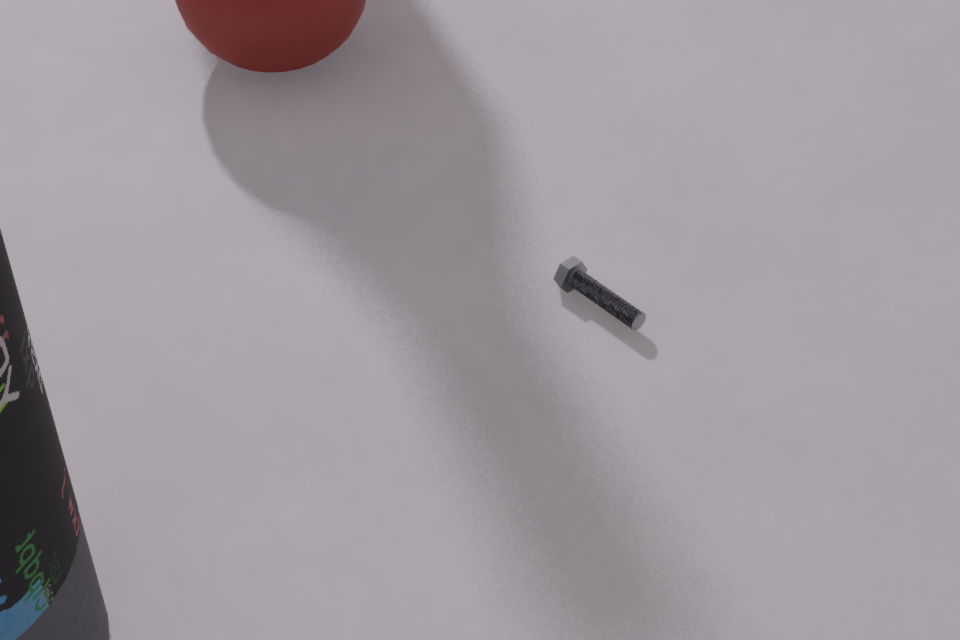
Prompt: Which one is closer to the lens, pixel (17,24) or pixel (381,465), in this image?
Response: Pixel (381,465), it seems.

Prompt: Measured from the camera, is the bolt at pixel (597,292) farther than pixel (60,603)? Answer yes or no.
Response: yes

Prompt: Looking at this photo, what's the depth of pixel (28,383)? (in cm)
Response: Pixel (28,383) sits about 29.5 centimetres away.

Prompt: How far do you reckon the bolt at pixel (597,292) is from pixel (178,244)? (in cm)
Response: approx 13.2 centimetres

Prompt: the depth at pixel (702,254)? (in cm)
Response: 46.5 centimetres or so.

